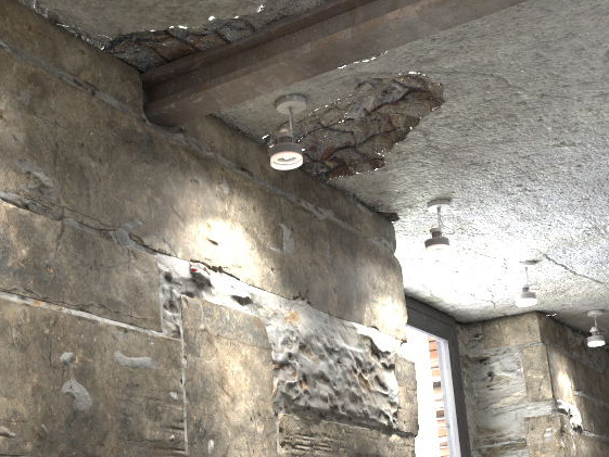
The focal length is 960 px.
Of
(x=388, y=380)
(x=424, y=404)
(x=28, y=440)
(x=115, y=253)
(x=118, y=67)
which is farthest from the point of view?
(x=424, y=404)

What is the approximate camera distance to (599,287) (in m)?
4.23

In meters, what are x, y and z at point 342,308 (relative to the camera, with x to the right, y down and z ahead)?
(0.11, 0.23, 2.72)

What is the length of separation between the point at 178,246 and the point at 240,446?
0.47 m

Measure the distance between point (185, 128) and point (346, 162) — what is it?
65 centimetres

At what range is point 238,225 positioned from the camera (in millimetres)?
2324

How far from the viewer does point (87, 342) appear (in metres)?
1.74

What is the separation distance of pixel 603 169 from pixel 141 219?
1.53 metres

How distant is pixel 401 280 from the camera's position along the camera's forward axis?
314 cm

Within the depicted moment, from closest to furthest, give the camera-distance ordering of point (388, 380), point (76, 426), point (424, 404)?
point (76, 426)
point (388, 380)
point (424, 404)

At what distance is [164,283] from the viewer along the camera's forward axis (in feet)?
6.61

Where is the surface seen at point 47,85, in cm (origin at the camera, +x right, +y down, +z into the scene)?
(-49, -27, 182)

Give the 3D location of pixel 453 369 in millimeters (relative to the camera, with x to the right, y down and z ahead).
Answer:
(672, 643, 4419)

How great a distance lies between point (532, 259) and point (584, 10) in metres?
1.82

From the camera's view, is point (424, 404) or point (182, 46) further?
point (424, 404)

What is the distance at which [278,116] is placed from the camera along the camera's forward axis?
2.39 metres

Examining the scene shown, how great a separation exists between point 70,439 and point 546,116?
4.92ft

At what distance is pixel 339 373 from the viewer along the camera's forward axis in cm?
258

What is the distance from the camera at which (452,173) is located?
285 centimetres

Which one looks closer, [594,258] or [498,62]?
[498,62]

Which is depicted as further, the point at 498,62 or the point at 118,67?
the point at 498,62

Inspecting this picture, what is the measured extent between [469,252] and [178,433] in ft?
6.33

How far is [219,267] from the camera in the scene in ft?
7.27
